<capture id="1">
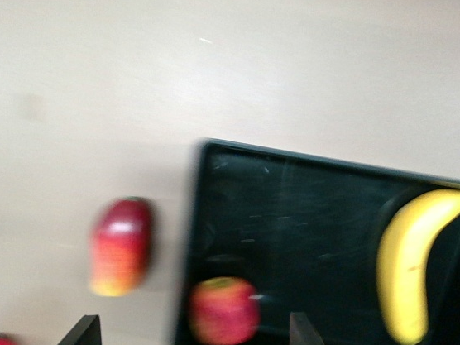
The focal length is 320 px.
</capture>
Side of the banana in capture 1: right.
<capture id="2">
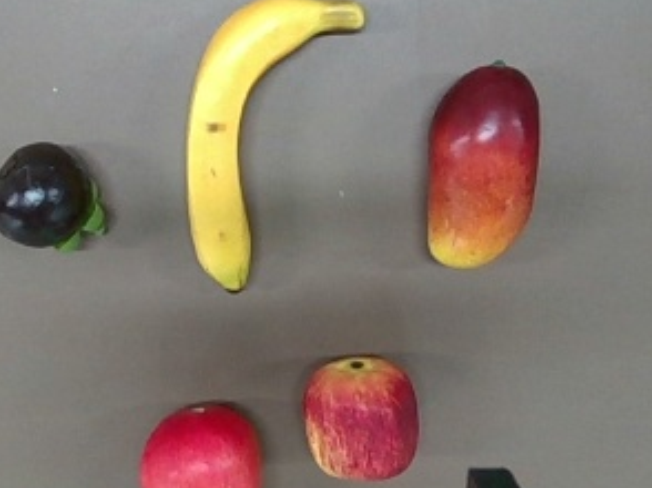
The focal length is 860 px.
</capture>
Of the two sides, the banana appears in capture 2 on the left.
